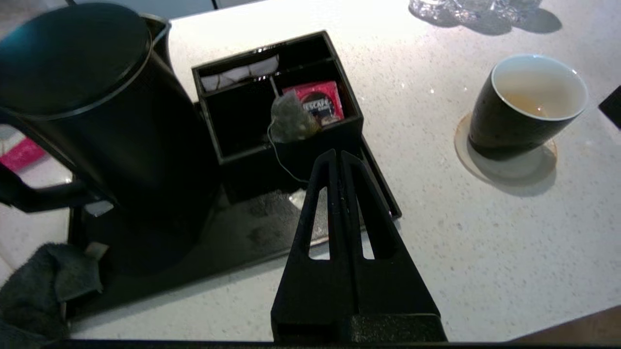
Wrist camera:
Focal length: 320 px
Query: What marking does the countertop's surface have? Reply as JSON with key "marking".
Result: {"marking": "speckled"}
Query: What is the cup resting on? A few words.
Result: a round, pale saucer
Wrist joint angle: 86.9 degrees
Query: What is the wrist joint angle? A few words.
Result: 86.9 degrees
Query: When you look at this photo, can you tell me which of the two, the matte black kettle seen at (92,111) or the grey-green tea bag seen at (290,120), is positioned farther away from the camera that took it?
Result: The grey-green tea bag
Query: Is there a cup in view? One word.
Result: Yes
